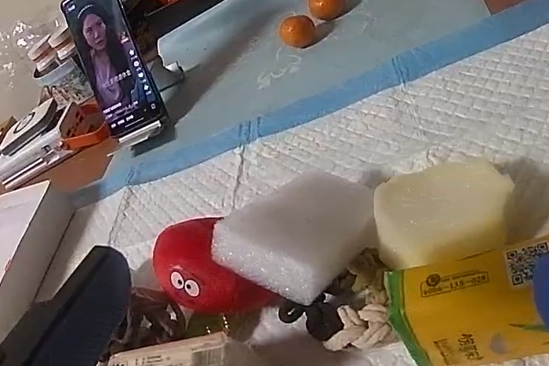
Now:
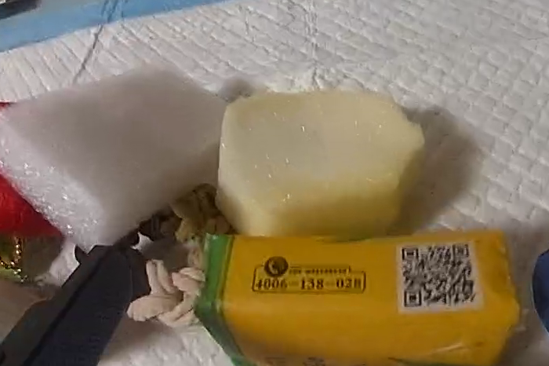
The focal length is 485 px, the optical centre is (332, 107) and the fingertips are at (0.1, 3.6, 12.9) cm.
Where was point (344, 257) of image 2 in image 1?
[473, 265]
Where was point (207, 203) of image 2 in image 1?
[373, 260]
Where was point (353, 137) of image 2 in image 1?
[465, 192]
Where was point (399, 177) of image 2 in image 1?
[502, 213]
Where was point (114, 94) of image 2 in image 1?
[295, 197]
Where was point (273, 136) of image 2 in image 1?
[410, 204]
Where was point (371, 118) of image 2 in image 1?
[475, 177]
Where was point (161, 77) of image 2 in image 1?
[321, 179]
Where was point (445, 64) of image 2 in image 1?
[522, 123]
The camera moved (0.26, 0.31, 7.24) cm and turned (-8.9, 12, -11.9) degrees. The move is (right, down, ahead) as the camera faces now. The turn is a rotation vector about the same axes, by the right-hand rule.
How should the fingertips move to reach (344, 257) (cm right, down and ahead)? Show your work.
Same point in image 1: (473, 265)
Lens distortion: too large to triangulate
Depth by eye ≈ 10.5 cm
Right of the camera = (x - centre x) * depth / focal length = (344 - 332) * 10.5 / 485 = 0.3 cm
Down from the camera = (y - centre y) * depth / focal length = (257 - 107) * 10.5 / 485 = 3.2 cm
Offset = (right, down, depth) - fingertips = (0.3, 3.2, 10.5) - (0.1, 3.6, 12.9) = (0.2, -0.4, -2.4) cm
Between the fingers? yes
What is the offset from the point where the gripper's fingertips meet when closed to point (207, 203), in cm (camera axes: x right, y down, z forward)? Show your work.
Same point in image 1: (373, 260)
Lens distortion: too large to triangulate
Depth by eye ≈ 15.8 cm
Right of the camera = (x - centre x) * depth / focal length = (207 - 332) * 15.8 / 485 = -4.1 cm
Down from the camera = (y - centre y) * depth / focal length = (203 - 107) * 15.8 / 485 = 3.1 cm
Offset = (right, down, depth) - fingertips = (-4.1, 3.1, 15.8) - (0.1, 3.6, 12.9) = (-4.2, -0.5, 2.9) cm
Between the fingers? no
